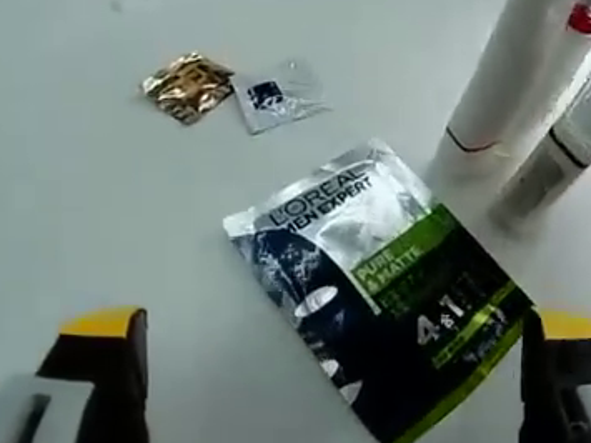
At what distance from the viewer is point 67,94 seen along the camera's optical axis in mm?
251

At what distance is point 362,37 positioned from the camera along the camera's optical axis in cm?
29.2

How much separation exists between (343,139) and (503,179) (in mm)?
122

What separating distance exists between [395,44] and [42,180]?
12.81 inches

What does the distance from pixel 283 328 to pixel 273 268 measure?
0.033m

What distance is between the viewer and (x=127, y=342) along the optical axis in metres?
0.085

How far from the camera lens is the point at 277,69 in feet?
0.872

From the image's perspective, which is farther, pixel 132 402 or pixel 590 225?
pixel 590 225

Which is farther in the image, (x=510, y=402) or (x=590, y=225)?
(x=590, y=225)

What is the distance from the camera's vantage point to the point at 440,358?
0.165 metres

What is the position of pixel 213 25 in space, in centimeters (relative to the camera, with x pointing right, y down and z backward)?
(-8.4, -18.3, -29.4)

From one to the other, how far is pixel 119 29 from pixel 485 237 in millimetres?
383

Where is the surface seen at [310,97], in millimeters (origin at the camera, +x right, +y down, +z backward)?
(10, -93, -252)

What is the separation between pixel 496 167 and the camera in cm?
22.5

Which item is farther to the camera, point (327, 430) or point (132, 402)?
point (327, 430)

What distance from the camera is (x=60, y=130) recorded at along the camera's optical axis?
0.762ft

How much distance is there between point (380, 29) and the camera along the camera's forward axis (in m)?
0.300
